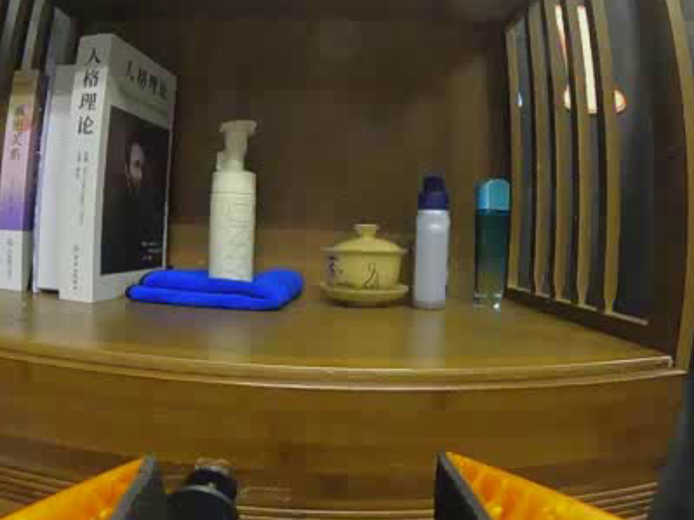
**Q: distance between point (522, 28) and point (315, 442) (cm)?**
58.1

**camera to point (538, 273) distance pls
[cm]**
55.4

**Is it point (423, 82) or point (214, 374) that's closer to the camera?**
point (214, 374)

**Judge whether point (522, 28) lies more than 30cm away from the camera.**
yes

